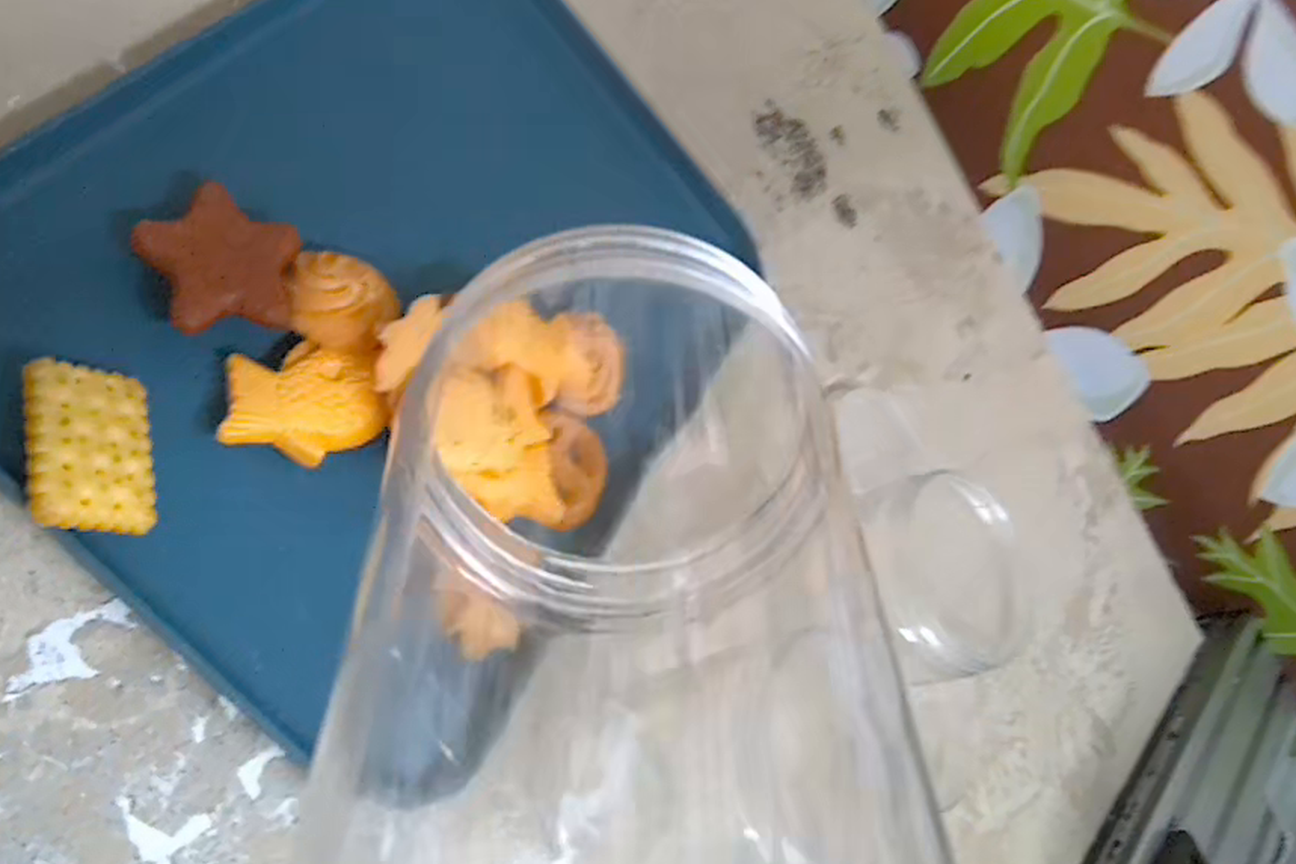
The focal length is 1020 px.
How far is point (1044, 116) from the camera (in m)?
0.68
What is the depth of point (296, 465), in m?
0.33
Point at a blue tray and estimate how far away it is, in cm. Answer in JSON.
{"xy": [409, 109], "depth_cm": 40.2}
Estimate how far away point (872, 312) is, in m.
0.55
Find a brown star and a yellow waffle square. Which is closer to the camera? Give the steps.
Brown star: at (218, 254), depth ≈ 31.7 cm
Yellow waffle square: at (86, 410), depth ≈ 28.1 cm
Depths: 28.1 < 31.7
Closer to the camera: yellow waffle square
